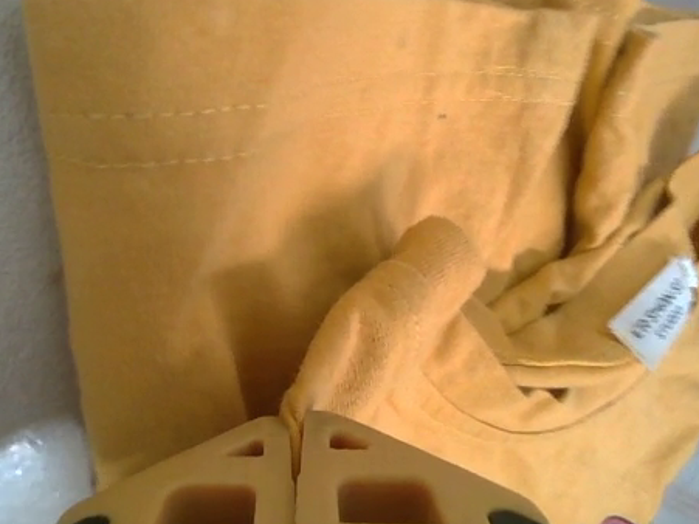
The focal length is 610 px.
How far does the point at column 10, row 241 lie from the point of view of this shot? Answer in mm. Just the number.
=> 81
What's the 3D distance the point at column 568, row 523 to the mustard-yellow t-shirt at column 264, row 210? Answer in mm. Just the number.
=> 185
From this vantage point, how far off is the point at column 10, row 30? Answer in mm. Just the number.
=> 73
How far apart, point to point, are the small white tag at column 656, row 313 and the point at column 10, row 30? Answer in mm. Just the number.
=> 185
I need to know: is the small white tag at column 656, row 313 nearer the camera than the mustard-yellow t-shirt at column 264, row 210 is? Return a boolean.
=> False
distance from camera to the point at column 268, row 495? Answer in mm. Just the number.
=> 70
Quick one: depth of the point at column 637, row 281? Answer in mm. Just the number.
=> 194
